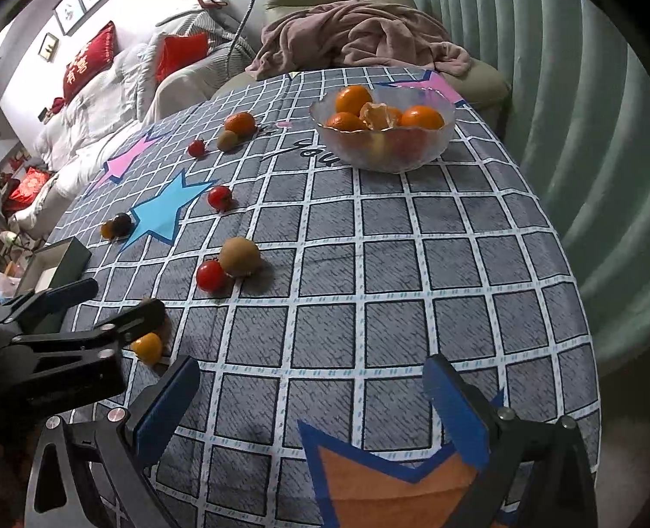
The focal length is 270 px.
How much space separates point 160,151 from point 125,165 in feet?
0.363

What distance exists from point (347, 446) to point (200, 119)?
0.521 m

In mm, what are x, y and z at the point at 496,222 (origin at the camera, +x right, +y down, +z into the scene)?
(125, -32, 164)

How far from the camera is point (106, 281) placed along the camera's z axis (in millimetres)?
199

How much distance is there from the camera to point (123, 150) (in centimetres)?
45.3

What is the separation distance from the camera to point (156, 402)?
6.7 centimetres

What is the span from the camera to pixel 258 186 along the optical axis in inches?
8.89

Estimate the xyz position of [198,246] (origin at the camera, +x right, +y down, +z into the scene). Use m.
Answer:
(-0.101, -0.015, 0.196)

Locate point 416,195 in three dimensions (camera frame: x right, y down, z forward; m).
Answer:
(0.070, -0.053, 0.191)

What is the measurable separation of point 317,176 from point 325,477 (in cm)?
21.7

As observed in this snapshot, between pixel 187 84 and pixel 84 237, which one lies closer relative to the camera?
pixel 84 237

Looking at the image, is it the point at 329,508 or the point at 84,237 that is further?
the point at 84,237

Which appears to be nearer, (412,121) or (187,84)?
(412,121)

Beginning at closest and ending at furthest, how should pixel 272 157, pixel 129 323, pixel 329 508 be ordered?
1. pixel 329 508
2. pixel 129 323
3. pixel 272 157

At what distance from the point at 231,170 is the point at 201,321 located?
0.169 meters

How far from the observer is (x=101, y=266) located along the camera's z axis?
8.47 inches

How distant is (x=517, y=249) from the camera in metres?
0.147

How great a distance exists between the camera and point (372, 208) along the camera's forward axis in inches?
7.45

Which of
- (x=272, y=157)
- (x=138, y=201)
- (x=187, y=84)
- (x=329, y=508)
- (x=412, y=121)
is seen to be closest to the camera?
(x=329, y=508)

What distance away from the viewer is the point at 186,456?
0.347ft

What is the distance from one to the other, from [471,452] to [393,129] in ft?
0.586

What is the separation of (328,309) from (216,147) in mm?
275

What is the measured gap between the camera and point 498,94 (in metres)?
0.541
